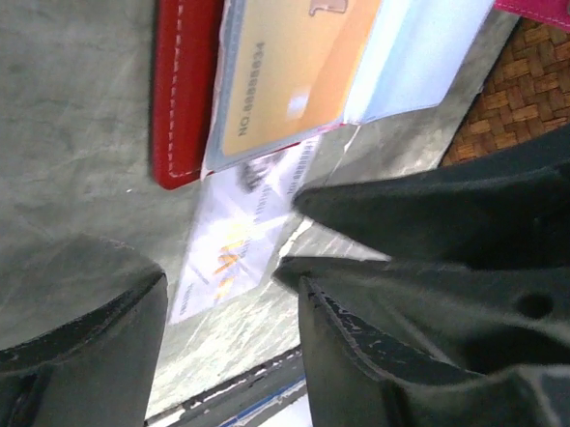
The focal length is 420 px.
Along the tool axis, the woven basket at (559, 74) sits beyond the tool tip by 124mm.
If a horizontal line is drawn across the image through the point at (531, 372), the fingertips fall above it.
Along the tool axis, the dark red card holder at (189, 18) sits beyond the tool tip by 8mm.
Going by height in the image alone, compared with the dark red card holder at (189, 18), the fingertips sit lower.
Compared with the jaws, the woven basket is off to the right.
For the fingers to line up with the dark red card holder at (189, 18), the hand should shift 6mm left.
